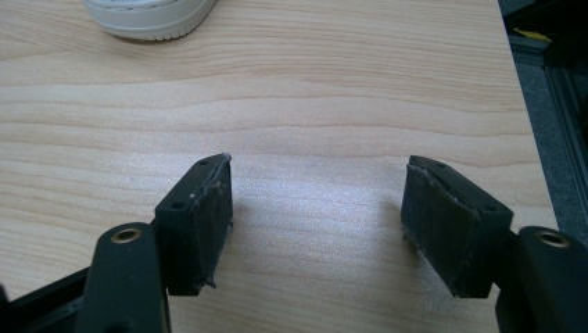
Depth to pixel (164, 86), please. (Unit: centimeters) ~13.5 cm
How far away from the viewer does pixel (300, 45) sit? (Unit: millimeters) ~149 mm
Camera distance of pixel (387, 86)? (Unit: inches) ~5.4 in
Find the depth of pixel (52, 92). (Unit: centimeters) ~13.3 cm
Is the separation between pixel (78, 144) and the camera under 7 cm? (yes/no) no
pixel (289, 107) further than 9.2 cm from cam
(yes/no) yes
